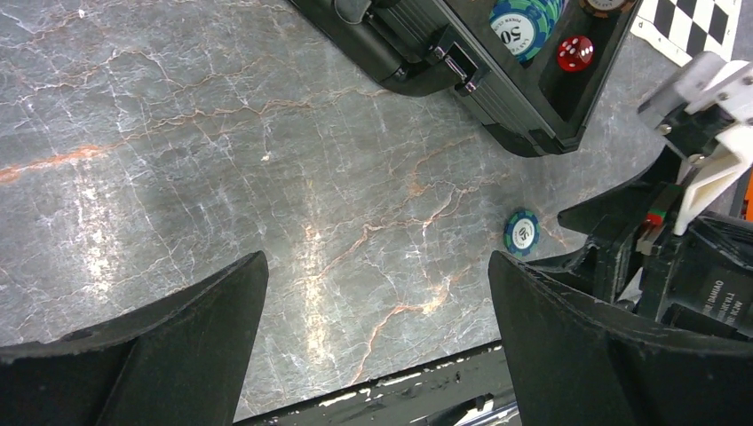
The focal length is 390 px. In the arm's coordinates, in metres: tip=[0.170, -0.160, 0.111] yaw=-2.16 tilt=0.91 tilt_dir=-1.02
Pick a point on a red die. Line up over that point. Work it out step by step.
Red die: pixel (576, 48)
Where the gripper would land: (302, 232)
Gap right in the picture ≈ 0.179 m
Gap up in the picture ≈ 0.122 m
Picture right, in the arm's axes = (cos(yaw), sin(yaw)) = (cos(-2.16), sin(-2.16)) = (-0.556, -0.831)
Picture up, in the arm's axes = (-sin(yaw), cos(yaw)) = (0.831, -0.556)
Move = gap right × picture right + gap up × picture up = 0.179 × (-0.556, -0.831) + 0.122 × (0.831, -0.556) = (0.002, -0.217) m
Target = tip + move = (0.170, -0.160) + (0.002, -0.217) = (0.172, -0.377) m
Length of the move = √(0.002² + (-0.217)²) = 0.217 m
Lined up to begin with (within 0.02 m)? 0.217 ≥ 0.02, so no
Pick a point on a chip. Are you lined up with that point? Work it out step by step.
Chip: pixel (519, 19)
Where the gripper would land: (302, 232)
Gap right in the picture ≈ 0.106 m
Gap up in the picture ≈ 0.121 m
Picture right, in the arm's axes = (cos(yaw), sin(yaw)) = (cos(-2.16), sin(-2.16)) = (-0.556, -0.831)
Picture up, in the arm's axes = (-sin(yaw), cos(yaw)) = (0.831, -0.556)
Move = gap right × picture right + gap up × picture up = 0.106 × (-0.556, -0.831) + 0.121 × (0.831, -0.556) = (0.042, -0.155) m
Target = tip + move = (0.170, -0.160) + (0.042, -0.155) = (0.212, -0.315) m
Length of the move = √(0.042² + (-0.155)²) = 0.161 m
Lined up (within 0.02 m)? 0.161 ≥ 0.02, so no
